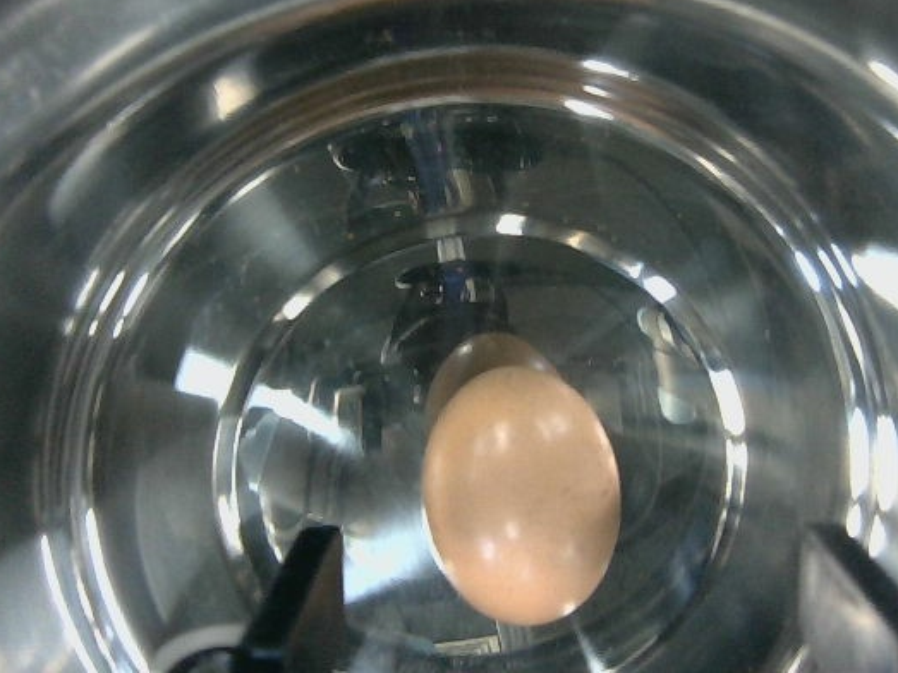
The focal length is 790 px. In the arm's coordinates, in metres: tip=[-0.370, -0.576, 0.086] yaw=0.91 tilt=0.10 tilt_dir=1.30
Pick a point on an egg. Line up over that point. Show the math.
Egg: pixel (519, 490)
Going straight down, the gripper lands at: (566, 546)
Error right in the image ≈ -0.010 m
Error up in the image ≈ 0.013 m
Image right, in the arm's axes = (cos(yaw), sin(yaw)) = (cos(0.91), sin(0.91)) = (0.614, 0.790)
Image up, in the arm's axes = (-sin(yaw), cos(yaw)) = (-0.790, 0.614)
Move = error right * image right + error up * image up = -0.010 * (0.614, 0.790) + 0.013 * (-0.790, 0.614) = (-0.016, 0.000) m
Goal = tip + move = (-0.370, -0.576) + (-0.016, 0.000) = (-0.386, -0.576) m
Length of the move = sqrt((-0.016)^2 + 0.000^2) = 0.016 m
Lined up before the move (within 0.02 m)? 0.016 < 0.02, so yes
